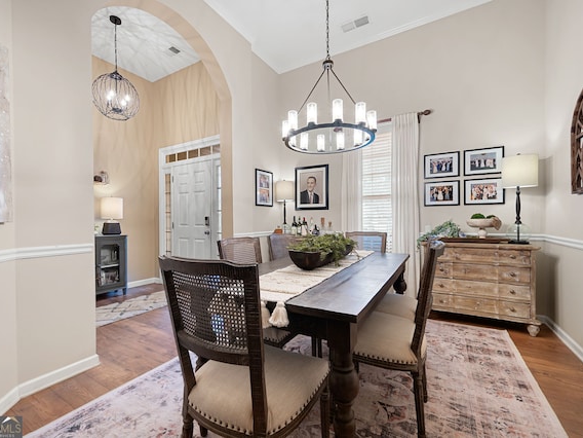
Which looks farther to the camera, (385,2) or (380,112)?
(380,112)

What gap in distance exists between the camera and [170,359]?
7.25ft

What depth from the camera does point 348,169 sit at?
13.2ft

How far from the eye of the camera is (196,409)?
101 cm

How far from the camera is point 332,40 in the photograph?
3.91 metres

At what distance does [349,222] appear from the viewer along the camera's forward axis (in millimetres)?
3988

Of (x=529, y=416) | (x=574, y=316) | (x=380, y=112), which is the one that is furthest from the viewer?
(x=380, y=112)

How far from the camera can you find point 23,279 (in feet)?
5.64

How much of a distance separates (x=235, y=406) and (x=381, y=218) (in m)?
3.36

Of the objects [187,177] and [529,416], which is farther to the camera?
[187,177]

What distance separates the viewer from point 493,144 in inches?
126

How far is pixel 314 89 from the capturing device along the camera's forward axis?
14.3 feet

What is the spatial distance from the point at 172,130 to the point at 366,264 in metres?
4.27

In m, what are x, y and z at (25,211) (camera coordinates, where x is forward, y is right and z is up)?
(1.72, -1.77, 0.05)

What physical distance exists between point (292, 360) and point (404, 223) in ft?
9.49

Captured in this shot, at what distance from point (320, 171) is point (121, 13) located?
3.27 metres

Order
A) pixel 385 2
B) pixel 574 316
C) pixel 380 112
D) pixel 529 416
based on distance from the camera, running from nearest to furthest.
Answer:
pixel 529 416, pixel 574 316, pixel 385 2, pixel 380 112

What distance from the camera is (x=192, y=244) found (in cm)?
452

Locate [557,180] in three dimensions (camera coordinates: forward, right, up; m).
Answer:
(2.70, 2.64, 0.38)

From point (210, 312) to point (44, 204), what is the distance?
175cm

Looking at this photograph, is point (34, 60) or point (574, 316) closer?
point (34, 60)

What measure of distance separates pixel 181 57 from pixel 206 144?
4.64ft

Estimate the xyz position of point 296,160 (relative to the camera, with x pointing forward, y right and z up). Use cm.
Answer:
(447, 8, 98)
